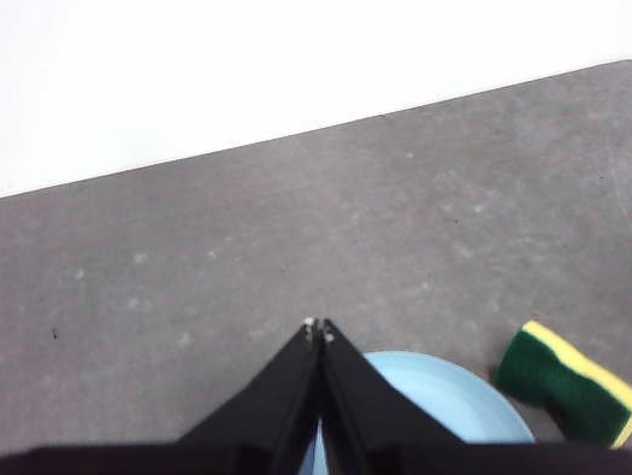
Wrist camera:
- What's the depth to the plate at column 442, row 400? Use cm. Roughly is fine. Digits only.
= 47
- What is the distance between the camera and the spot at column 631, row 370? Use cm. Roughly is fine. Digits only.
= 50
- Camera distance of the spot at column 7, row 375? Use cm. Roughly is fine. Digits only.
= 51
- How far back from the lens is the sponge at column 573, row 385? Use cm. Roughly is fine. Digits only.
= 44
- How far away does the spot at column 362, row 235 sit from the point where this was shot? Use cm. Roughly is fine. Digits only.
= 66
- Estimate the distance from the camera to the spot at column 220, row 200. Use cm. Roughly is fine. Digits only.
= 72
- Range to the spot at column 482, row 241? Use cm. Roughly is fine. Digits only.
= 65
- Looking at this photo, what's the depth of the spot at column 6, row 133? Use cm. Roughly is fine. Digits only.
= 69
